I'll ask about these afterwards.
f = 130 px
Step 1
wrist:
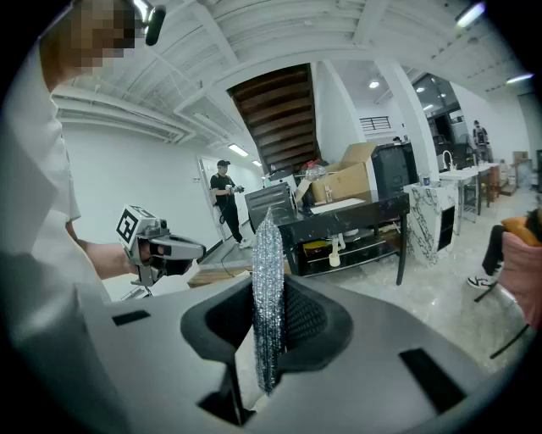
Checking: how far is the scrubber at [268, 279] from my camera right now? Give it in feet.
That's 0.3 feet.
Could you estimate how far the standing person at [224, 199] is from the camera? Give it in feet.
I'd say 6.9 feet.
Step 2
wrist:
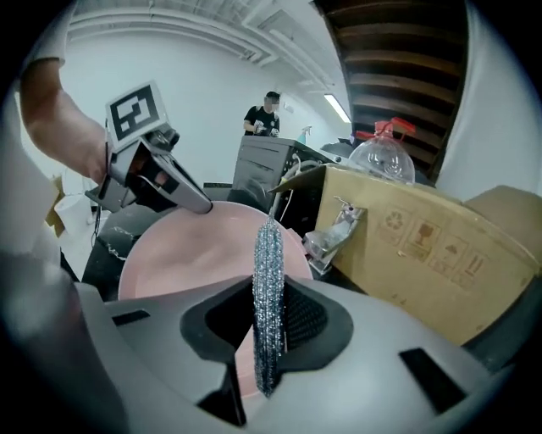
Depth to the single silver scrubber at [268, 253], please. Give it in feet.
The depth is 0.3 feet.
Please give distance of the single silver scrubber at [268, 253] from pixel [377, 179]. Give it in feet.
It's about 0.8 feet.
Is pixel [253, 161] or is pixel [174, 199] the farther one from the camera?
That would be pixel [253, 161].
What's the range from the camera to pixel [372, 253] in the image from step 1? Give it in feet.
It's about 3.2 feet away.
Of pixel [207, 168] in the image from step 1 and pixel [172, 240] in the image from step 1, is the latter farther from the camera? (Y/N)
N
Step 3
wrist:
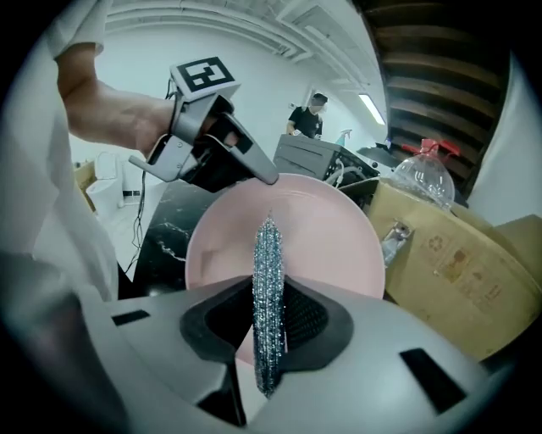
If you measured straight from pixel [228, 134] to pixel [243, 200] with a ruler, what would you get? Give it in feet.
Close to 0.3 feet.
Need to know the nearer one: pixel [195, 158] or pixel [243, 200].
The nearer one is pixel [195, 158].
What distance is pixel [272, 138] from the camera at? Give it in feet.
Maybe 6.7 feet.
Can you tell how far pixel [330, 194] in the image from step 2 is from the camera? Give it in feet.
I'd say 1.0 feet.
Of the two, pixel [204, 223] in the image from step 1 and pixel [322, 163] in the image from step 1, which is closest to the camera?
Pixel [322, 163] in the image from step 1 sits closer.
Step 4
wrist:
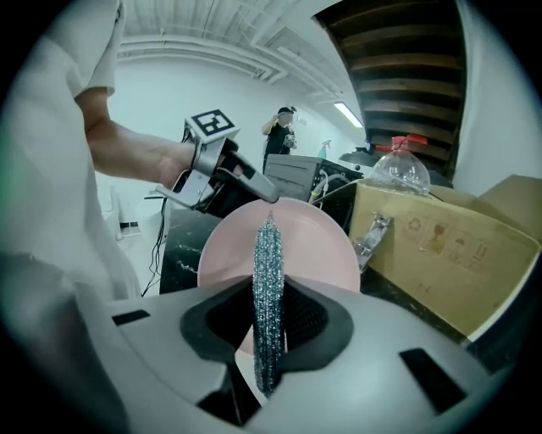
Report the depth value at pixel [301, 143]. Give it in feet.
I'd estimate 8.2 feet.
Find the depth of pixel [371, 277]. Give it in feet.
Estimated at 0.9 feet.
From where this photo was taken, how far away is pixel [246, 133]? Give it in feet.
Pixel [246, 133] sits about 6.4 feet away.
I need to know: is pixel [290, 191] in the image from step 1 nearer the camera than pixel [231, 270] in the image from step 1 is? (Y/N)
Y
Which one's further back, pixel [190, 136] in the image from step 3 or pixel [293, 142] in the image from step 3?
Pixel [293, 142] in the image from step 3 is the farther one.
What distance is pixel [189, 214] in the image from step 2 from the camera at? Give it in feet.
That's 0.6 feet.
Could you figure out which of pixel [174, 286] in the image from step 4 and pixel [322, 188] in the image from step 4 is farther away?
Pixel [322, 188] in the image from step 4.
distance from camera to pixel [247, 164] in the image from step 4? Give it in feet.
Depth: 0.6 feet.
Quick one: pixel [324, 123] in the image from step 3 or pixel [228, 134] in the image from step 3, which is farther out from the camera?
Looks like pixel [324, 123] in the image from step 3.
